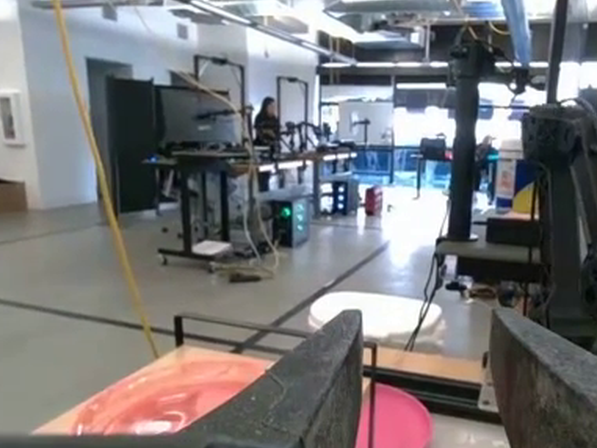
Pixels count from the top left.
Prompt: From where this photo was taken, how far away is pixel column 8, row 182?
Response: The camera is 20 feet from pixel column 8, row 182.

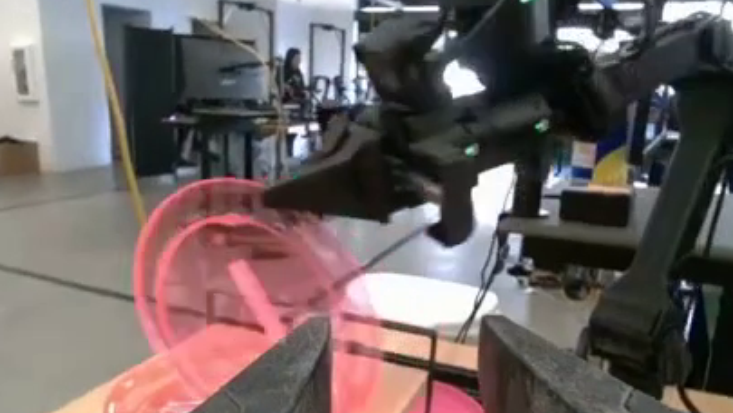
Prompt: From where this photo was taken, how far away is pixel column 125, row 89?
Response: The camera is 17 feet from pixel column 125, row 89.

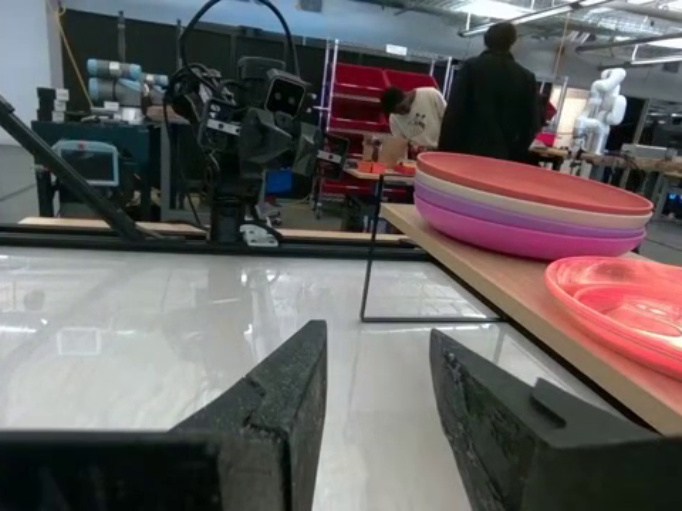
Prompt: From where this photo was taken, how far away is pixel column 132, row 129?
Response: The camera is 8 feet from pixel column 132, row 129.

